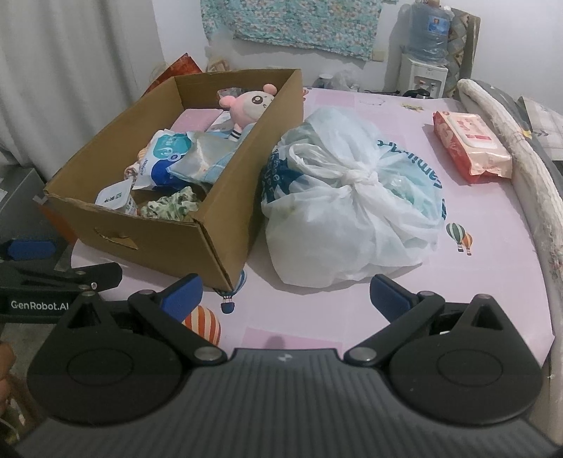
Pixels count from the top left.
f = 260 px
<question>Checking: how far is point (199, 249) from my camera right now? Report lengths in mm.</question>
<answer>233 millimeters</answer>
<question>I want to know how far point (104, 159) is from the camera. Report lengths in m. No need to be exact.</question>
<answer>0.41 meters</answer>
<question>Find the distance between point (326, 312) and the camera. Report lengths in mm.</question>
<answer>268 millimeters</answer>
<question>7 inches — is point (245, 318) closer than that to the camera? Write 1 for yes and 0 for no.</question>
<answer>0</answer>
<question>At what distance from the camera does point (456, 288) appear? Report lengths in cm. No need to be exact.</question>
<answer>27 centimeters</answer>
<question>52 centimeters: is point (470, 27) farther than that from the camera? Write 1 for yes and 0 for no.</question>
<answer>1</answer>
